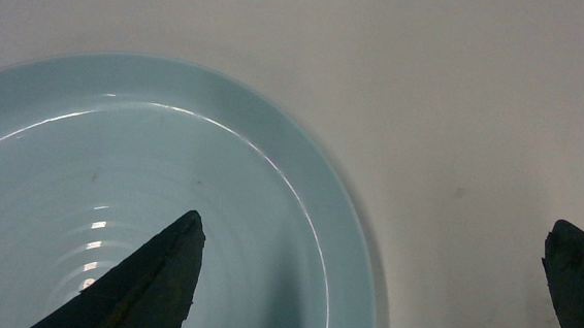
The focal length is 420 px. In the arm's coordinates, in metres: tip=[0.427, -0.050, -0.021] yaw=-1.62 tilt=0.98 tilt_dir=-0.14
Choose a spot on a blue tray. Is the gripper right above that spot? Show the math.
Blue tray: pixel (155, 217)
Spot straight below the gripper: (339, 260)
Gap right in the picture ≈ -0.067 m
Gap up in the picture ≈ 0.013 m
Picture right, in the arm's axes = (cos(yaw), sin(yaw)) = (cos(-1.62), sin(-1.62)) = (-0.049, -0.999)
Picture up, in the arm's axes = (-sin(yaw), cos(yaw)) = (0.999, -0.049)
Move = gap right · picture right + gap up · picture up = -0.067 · (-0.049, -0.999) + 0.013 · (0.999, -0.049) = (0.016, 0.066) m
Target = tip + move = (0.427, -0.050) + (0.016, 0.066) = (0.443, 0.016) m
Length of the move = √(0.016² + 0.066²) = 0.068 m
Lined up (within 0.02 m)? 0.068 ≥ 0.02, so no
